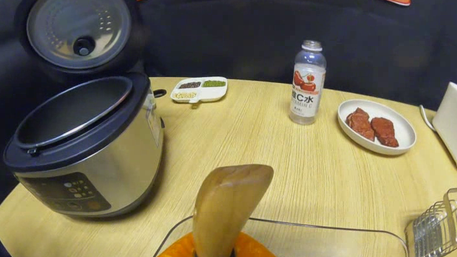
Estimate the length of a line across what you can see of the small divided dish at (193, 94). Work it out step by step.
True size ≈ 16.6 cm
Opposite edges: (171, 92), (227, 88)
Size in the image = √((227 - 171)² + (92 - 88)²) = 56 px
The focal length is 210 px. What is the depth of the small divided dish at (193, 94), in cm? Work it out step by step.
Depth = focal length · true size / size in the image = 210 · 16.6 / 56 = 62.3 cm
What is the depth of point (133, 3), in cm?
22.3
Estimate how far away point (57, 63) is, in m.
0.27
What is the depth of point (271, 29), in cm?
53.6
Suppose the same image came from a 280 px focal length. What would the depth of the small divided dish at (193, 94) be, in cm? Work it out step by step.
Depth = focal length · true size / size in the image = 280 · 16.6 / 56 = 83.0 cm
